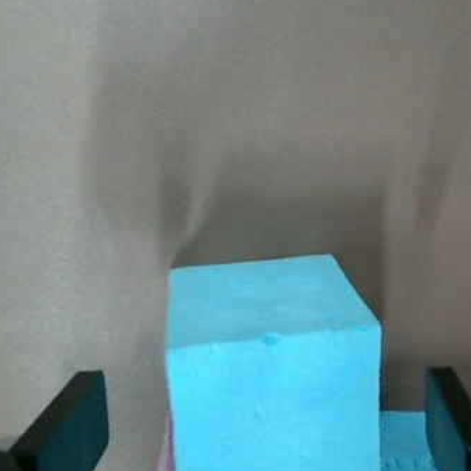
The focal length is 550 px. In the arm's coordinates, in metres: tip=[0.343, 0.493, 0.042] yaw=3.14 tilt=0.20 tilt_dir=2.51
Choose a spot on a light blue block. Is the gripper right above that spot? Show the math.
Light blue block: pixel (273, 380)
Where the gripper would land: (266, 374)
Error right in the image ≈ 0.001 m
Error up in the image ≈ 0.008 m
Image right, in the arm's axes = (cos(yaw), sin(yaw)) = (cos(3.14), sin(3.14)) = (-1.000, 0.002)
Image up, in the arm's axes = (-sin(yaw), cos(yaw)) = (-0.002, -1.000)
Move = error right × image right + error up × image up = 0.001 × (-1.000, 0.002) + 0.008 × (-0.002, -1.000) = (-0.001, -0.008) m
Target = tip + move = (0.343, 0.493) + (-0.001, -0.008) = (0.342, 0.485) m
Length of the move = √((-0.001)² + (-0.008)²) = 0.008 m
Lined up (within 0.02 m)? 0.008 < 0.02, so yes
